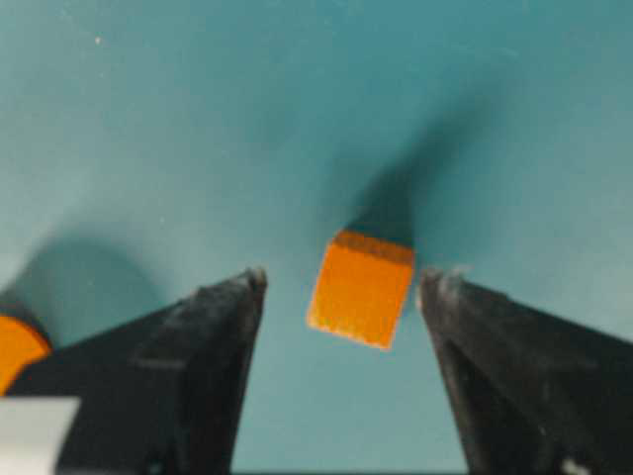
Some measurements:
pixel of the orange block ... x=361, y=287
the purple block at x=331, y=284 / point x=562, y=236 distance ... Not in the image
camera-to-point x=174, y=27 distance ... 174 millimeters
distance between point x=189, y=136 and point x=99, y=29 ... 38 millimeters
